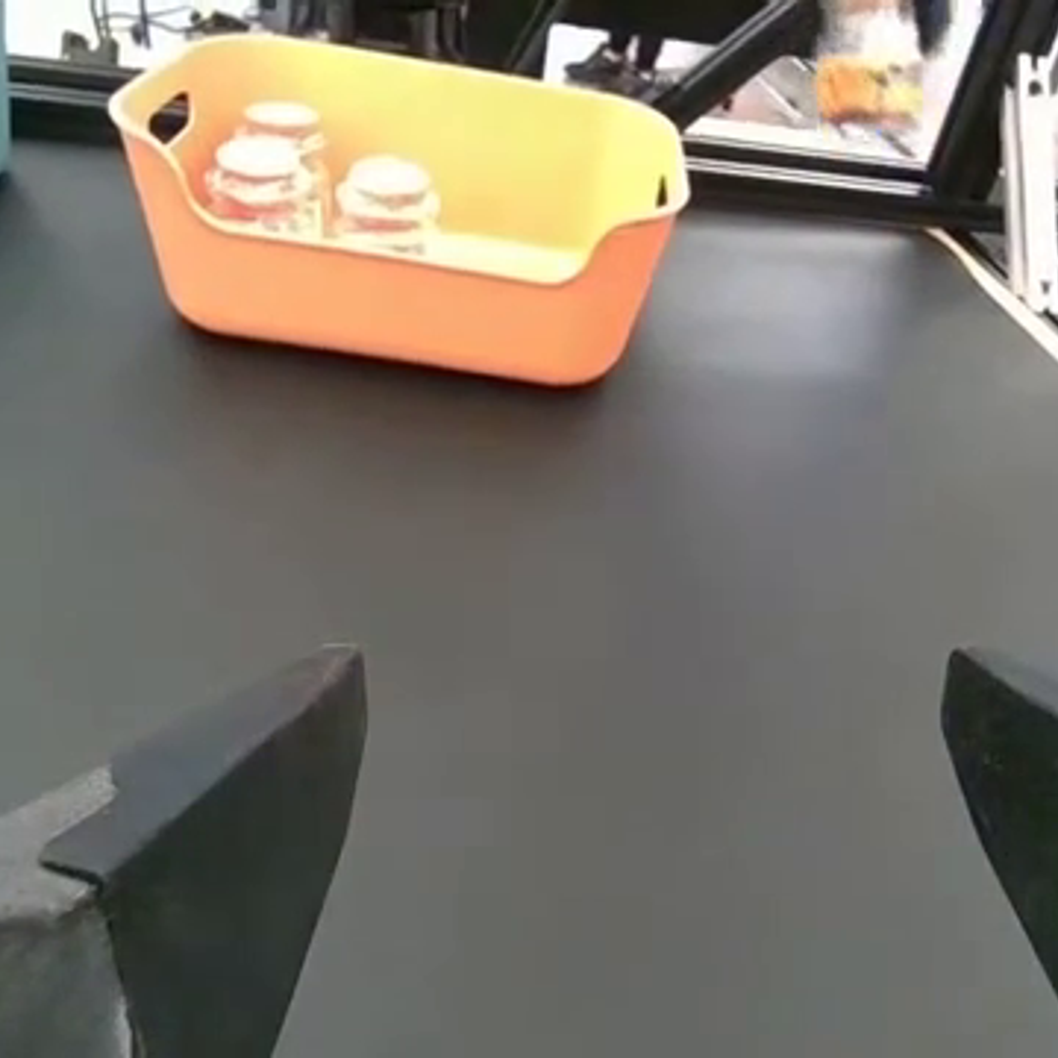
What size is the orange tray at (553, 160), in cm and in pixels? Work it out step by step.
Physical size ≈ 18.9 cm
Edge pixels: (130, 166), (661, 249)
Size in the image = √((661 - 130)² + (249 - 166)²) = 537 px
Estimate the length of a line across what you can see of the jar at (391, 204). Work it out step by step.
Physical size ≈ 4.0 cm
Edge pixels: (335, 198), (438, 209)
Size in the image = √((438 - 335)² + (209 - 198)²) = 104 px
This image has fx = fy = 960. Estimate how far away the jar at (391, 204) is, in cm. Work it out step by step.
Distance from the camera = focal length · physical size / size in the image = 960 · 4.0 / 104 = 36.9 cm
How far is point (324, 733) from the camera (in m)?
0.090
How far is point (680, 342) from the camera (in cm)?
43.5
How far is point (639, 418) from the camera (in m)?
0.378
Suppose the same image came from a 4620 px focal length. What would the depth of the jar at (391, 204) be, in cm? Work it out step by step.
Distance from the camera = focal length · physical size / size in the image = 4620 · 4.0 / 104 = 177.7 cm
